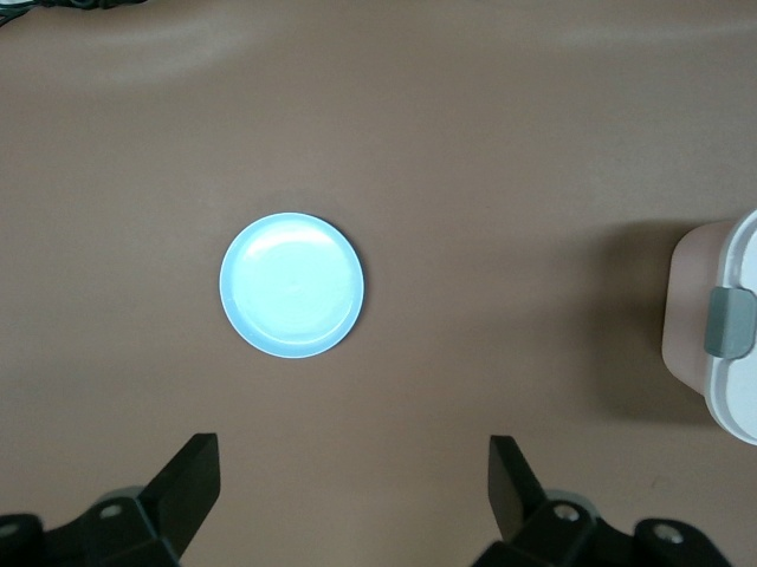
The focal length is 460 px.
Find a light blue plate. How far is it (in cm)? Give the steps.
Position in the image: (292, 286)
Opposite edges: (292, 213), (292, 357)
Apparent span = 357 - 213 = 144 px
Real span ≈ 18.5 cm
Depth = focal length * real span / apparent span = 460 * 18.5 / 144 = 59.1 cm
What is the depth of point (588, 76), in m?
0.545
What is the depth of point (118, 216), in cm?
60.3
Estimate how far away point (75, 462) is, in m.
0.648
